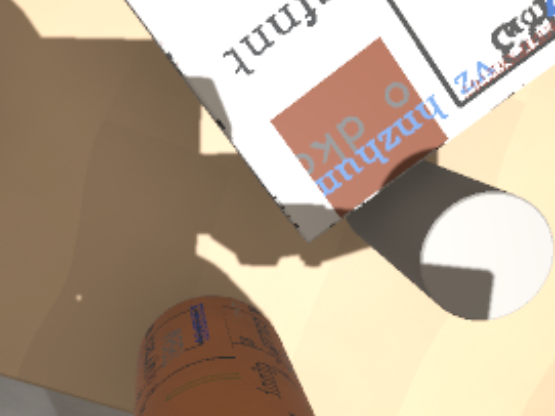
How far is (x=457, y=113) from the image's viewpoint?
236 millimetres

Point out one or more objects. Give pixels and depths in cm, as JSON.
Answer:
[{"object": "cylinder", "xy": [459, 240], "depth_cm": 20.5}]

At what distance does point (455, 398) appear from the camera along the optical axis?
30.7cm

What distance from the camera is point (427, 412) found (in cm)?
30.6

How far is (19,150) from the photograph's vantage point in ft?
0.873

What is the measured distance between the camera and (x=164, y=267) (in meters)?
0.281

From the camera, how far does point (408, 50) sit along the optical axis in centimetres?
23.1

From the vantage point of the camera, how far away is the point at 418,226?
0.211 metres
